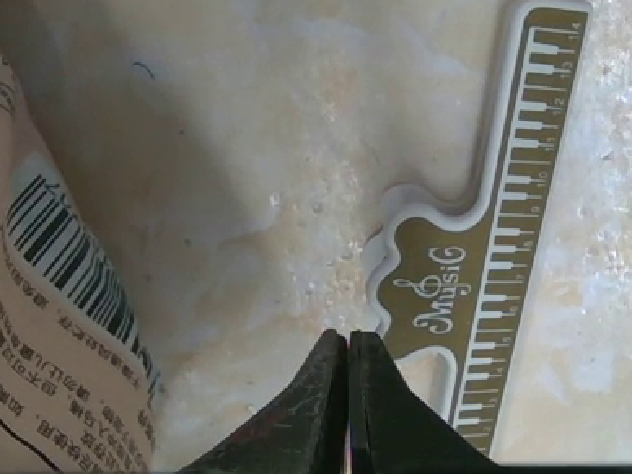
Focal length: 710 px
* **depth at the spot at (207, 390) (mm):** 226
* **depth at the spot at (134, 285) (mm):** 218
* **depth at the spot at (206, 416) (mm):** 229
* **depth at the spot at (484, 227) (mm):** 179
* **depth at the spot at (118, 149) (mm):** 204
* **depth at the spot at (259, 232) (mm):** 204
